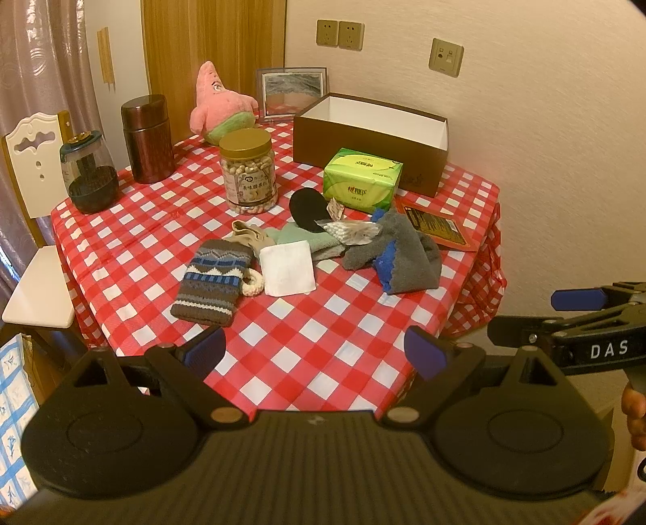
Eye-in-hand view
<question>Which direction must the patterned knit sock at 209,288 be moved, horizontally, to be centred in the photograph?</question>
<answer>Right</answer>
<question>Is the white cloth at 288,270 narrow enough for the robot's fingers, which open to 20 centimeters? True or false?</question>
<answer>True</answer>
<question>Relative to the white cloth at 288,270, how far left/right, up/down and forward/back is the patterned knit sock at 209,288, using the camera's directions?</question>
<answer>Left: 10.6 centimeters, down: 2.4 centimeters, back: 3.5 centimeters</answer>
